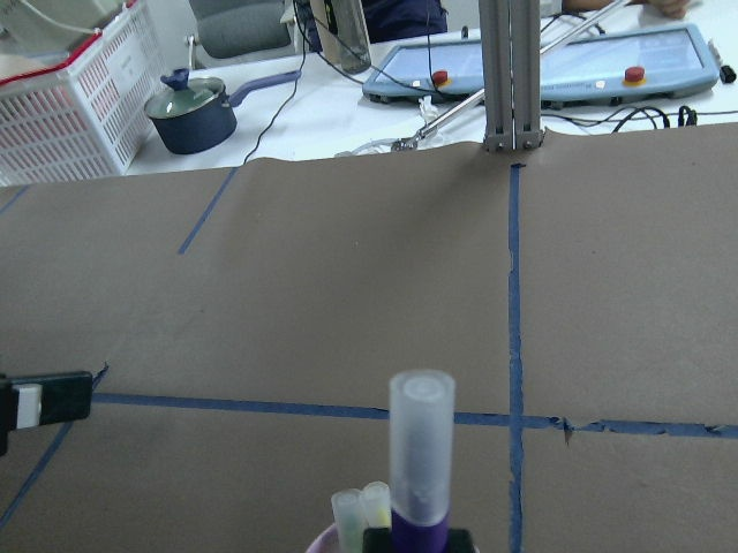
Query: I'd like the distance from the camera to pixel <505, 320>. Reply in plain English.
Result: From the viewpoint of this photo, pixel <505, 320> is 0.469 m away.
Query: depth check: pixel <496, 383> beyond pixel <273, 106>?
Result: No.
Query: Work out how far pixel <273, 106> is from pixel <24, 214>. Reply in plain English.
Result: The estimated distance from pixel <24, 214> to pixel <273, 106> is 0.545 m.
Query: Distance between pixel <190, 341> and pixel <283, 394> please
Reply in plain English.
Result: The vector from pixel <190, 341> to pixel <283, 394> has a length of 0.133 m.
Query: Could you figure out which of pixel <190, 341> and pixel <24, 214> is farther away? Reply in plain English.
Result: Comparing how far pixel <190, 341> and pixel <24, 214> are from the camera, the farther is pixel <24, 214>.
Query: Measure the straight-line distance from pixel <505, 320> to pixel <35, 456>. Reply in plain English.
Result: Pixel <505, 320> and pixel <35, 456> sit about 0.433 m from each other.
